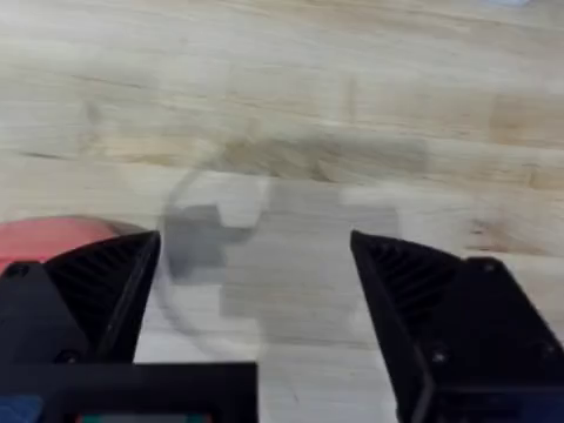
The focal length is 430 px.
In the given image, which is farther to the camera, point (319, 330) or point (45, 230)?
point (319, 330)

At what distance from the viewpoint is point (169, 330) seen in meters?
0.345

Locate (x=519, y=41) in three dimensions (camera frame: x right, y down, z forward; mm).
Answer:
(199, -143, 374)

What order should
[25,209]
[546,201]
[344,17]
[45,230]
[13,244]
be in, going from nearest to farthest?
[13,244]
[45,230]
[25,209]
[344,17]
[546,201]

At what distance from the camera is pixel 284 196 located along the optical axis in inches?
13.92

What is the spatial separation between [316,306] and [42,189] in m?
0.240

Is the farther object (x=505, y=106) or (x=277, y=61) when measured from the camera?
(x=505, y=106)

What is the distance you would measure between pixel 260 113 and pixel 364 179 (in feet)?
0.334

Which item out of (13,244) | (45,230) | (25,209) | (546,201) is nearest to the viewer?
(13,244)

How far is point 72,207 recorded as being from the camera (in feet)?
1.088

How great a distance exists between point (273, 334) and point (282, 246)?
0.241ft

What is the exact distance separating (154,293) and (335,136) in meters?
0.195

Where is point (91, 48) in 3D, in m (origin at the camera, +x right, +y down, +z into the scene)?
(-0.152, -0.129, 0.329)

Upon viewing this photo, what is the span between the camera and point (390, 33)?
1.181ft

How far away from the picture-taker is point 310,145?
35.5 cm

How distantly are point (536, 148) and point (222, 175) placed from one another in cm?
26.6

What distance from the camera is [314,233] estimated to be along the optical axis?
0.358m

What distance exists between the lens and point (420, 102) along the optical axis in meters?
0.365

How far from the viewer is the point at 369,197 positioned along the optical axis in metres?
0.363

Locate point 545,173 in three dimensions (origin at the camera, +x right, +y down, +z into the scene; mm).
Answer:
(223, -33, 382)

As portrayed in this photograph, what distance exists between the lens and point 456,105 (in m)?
0.369

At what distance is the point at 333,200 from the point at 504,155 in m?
0.151

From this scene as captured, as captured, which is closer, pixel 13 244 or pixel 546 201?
pixel 13 244
